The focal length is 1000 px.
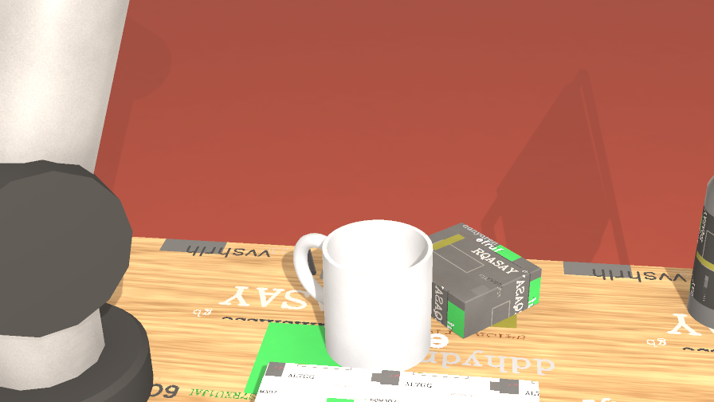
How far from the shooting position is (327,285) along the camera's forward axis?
0.639 meters

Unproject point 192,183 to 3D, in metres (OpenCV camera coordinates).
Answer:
(-0.402, -0.044, 2.435)

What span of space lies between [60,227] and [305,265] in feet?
0.674

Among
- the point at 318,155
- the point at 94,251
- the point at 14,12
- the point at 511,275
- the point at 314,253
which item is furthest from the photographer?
the point at 318,155

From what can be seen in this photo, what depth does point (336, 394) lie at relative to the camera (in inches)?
23.24

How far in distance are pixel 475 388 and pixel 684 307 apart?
0.664ft

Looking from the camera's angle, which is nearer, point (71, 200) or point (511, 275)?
point (71, 200)

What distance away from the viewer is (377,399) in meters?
0.586

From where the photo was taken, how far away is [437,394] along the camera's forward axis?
0.589 m

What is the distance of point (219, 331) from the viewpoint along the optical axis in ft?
2.266

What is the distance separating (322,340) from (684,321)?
0.252 m

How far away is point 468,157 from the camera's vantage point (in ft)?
8.337

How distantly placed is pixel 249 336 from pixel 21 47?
266mm

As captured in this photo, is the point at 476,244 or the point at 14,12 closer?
the point at 14,12

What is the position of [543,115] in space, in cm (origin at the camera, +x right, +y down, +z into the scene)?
(52.1, -23.9, 277.6)

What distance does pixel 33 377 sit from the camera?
1.897ft

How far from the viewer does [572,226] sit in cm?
222.0

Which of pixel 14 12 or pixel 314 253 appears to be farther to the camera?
pixel 314 253

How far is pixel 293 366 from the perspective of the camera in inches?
24.20

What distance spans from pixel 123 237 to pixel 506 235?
169.7 cm

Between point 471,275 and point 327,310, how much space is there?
11.0 centimetres

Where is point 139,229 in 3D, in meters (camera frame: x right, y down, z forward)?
(-0.487, 0.063, 2.234)

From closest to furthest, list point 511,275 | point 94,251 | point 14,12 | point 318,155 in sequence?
point 14,12 < point 94,251 < point 511,275 < point 318,155
